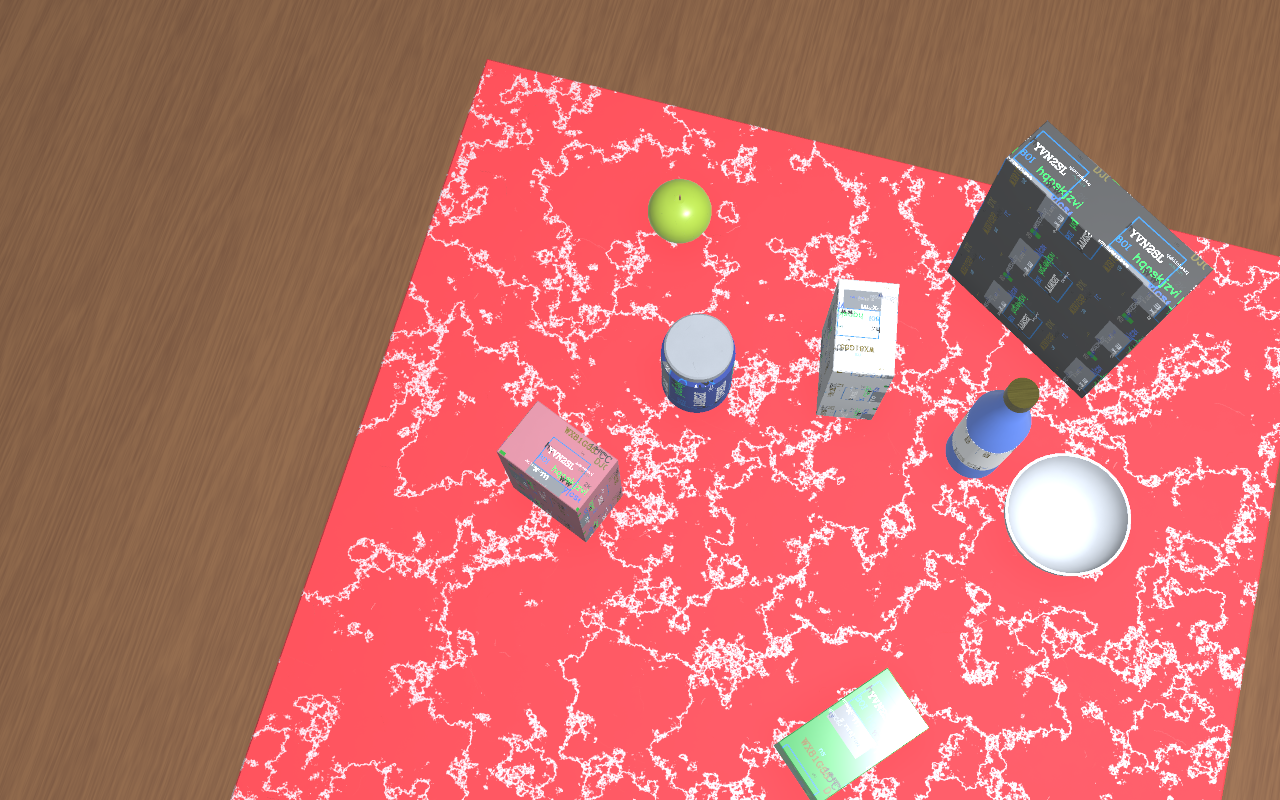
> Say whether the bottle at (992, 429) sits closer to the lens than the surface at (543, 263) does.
yes
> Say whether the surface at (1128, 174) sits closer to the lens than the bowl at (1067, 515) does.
no
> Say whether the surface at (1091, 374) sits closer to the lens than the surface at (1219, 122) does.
yes
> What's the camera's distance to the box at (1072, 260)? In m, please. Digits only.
1.39
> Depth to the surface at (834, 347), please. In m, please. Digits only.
1.44
